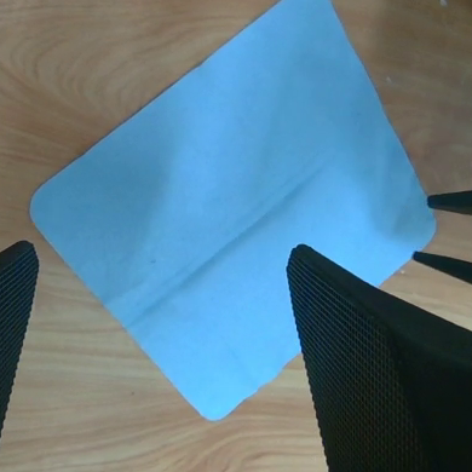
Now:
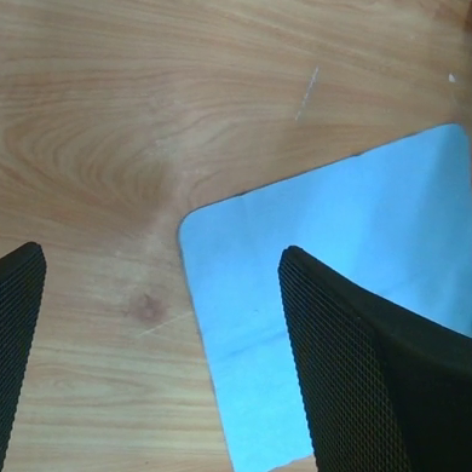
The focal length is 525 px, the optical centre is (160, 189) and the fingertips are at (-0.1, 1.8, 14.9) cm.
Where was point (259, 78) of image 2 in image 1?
out of view
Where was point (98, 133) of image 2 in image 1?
[78, 44]
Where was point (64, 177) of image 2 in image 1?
[45, 88]
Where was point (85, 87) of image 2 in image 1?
out of view
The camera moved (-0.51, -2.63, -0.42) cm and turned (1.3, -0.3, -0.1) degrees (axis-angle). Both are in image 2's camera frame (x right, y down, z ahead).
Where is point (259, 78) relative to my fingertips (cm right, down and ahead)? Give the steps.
Same point in image 1: out of view, so can't triangulate
Depth by eye ≈ 19.7 cm
Right of the camera = (x - centre x) · depth / focal length = (259 - 160) · 19.7 / 525 = 3.7 cm
Down from the camera = (y - centre y) · depth / focal length = (78 - 189) · 19.7 / 525 = -4.2 cm
From the fingertips = (right, down, depth) - fingertips = (3.7, -4.2, 19.7) - (-0.1, 1.8, 14.9) = (3.8, -6.0, 4.8) cm
Between the fingers? no
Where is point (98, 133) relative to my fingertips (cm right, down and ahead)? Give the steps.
Same point in image 1: (78, 44)
Lens distortion: small
With the camera's turn undone = (78, 44) rotated by (-1.3, 0.3, 0.1) degrees = (82, 57)
Parallax in y = 57 - 133 = -76 px
Pixels from centre = 57 - 189 = -132 px
Depth = (focal length · move down - pixels from centre · move ahead) / parallax = (525 · (-2.63) - (-132) · (-0.42)) / (-76) = (-1380.75 - 55.44) / (-76) = -1436.19 / (-76) = 18.9 cm
Right of the camera = (x - centre x) · depth / focal length = (98 - 160) · 18.9 / 525 = -2.2 cm
Down from the camera = (y - centre y) · depth / focal length = (133 - 189) · 18.9 / 525 = -2.0 cm
From the fingertips = (right, down, depth) - fingertips = (-2.2, -2.0, 18.9) - (-0.1, 1.8, 14.9) = (-2.1, -3.8, 4.0) cm
Between the fingers? no
